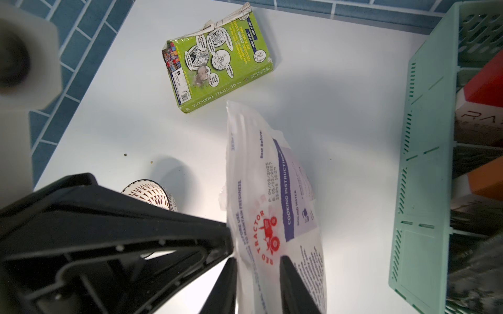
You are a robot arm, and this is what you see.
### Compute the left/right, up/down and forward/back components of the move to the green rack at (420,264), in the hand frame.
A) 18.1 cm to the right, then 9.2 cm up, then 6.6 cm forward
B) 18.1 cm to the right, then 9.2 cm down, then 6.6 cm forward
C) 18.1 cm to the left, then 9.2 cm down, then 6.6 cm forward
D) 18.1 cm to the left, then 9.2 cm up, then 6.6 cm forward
B

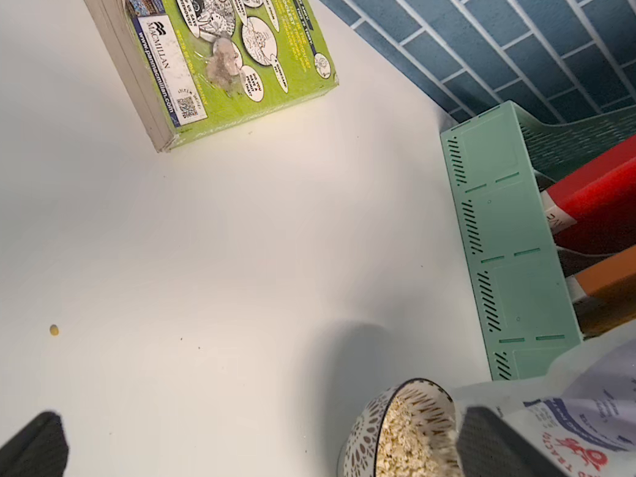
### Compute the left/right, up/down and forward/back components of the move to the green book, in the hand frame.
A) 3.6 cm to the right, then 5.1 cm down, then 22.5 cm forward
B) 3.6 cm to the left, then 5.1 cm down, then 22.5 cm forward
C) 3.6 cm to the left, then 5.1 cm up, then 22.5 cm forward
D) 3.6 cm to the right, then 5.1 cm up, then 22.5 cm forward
C

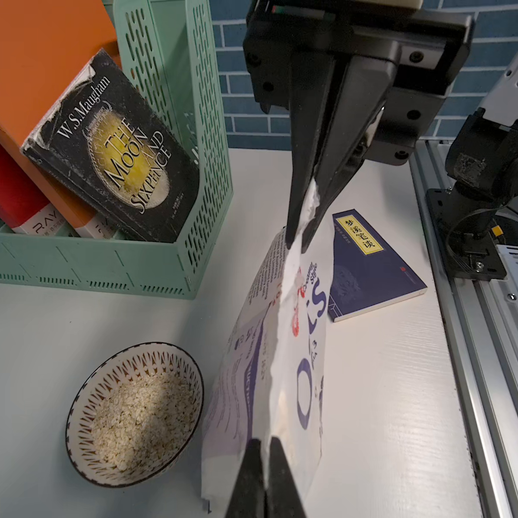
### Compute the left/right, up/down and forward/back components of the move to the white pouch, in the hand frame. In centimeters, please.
0.0 cm to the right, then 1.9 cm up, then 0.1 cm back

